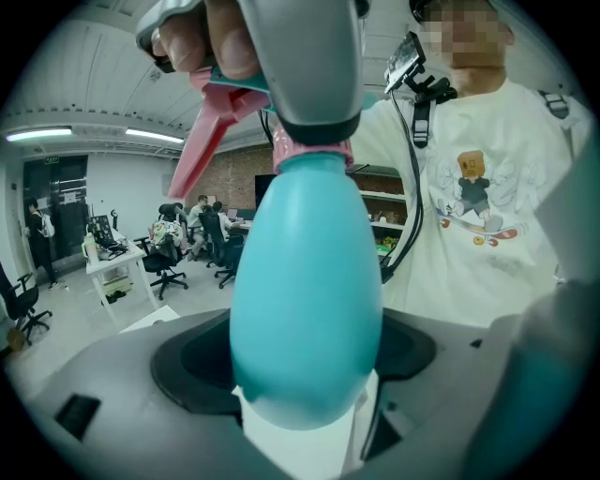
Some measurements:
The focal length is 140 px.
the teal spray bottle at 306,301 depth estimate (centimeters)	6
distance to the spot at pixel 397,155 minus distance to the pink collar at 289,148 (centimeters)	18
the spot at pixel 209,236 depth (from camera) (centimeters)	225
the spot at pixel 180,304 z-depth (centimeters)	141
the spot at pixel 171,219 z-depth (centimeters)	164
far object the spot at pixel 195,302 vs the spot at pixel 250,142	spot at pixel 250,142
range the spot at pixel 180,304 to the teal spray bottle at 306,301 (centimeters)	217
